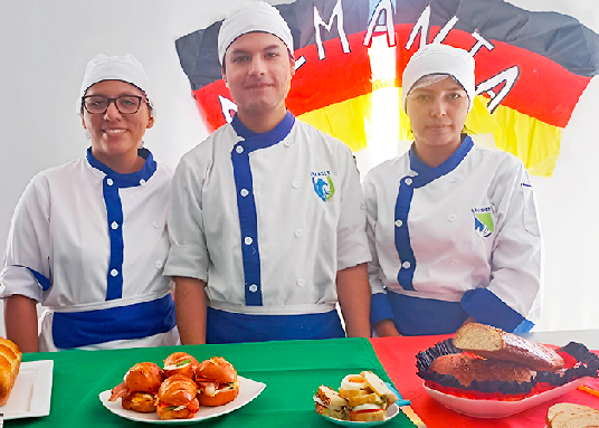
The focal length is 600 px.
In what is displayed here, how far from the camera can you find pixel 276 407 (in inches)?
44.8

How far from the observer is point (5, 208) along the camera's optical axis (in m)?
3.26

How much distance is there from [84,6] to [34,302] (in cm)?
182

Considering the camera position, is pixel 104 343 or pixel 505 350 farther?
pixel 104 343

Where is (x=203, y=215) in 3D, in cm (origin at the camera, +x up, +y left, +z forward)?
(0, 31, 194)

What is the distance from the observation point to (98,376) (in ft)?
4.39

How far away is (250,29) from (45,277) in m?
1.09

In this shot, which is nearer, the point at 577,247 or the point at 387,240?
the point at 387,240

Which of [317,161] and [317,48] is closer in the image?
[317,161]

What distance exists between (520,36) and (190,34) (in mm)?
1764

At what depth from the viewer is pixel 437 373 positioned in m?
1.13

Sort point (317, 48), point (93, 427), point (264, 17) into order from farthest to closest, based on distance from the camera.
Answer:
1. point (317, 48)
2. point (264, 17)
3. point (93, 427)

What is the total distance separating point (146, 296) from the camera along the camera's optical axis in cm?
202

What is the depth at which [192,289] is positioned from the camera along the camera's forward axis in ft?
6.32

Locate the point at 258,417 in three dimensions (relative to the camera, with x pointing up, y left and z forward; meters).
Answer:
(-0.38, 0.08, 1.09)

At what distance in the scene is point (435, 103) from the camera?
6.59 feet

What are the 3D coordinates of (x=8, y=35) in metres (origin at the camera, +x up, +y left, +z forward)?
(0.95, 1.55, 3.20)

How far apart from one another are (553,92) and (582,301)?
118cm

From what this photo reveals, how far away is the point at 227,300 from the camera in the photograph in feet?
6.26

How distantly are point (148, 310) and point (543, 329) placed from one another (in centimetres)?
238

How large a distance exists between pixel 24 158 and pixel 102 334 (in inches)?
65.9

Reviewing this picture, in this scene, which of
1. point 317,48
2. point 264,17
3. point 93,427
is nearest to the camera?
point 93,427

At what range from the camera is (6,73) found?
3.21 metres
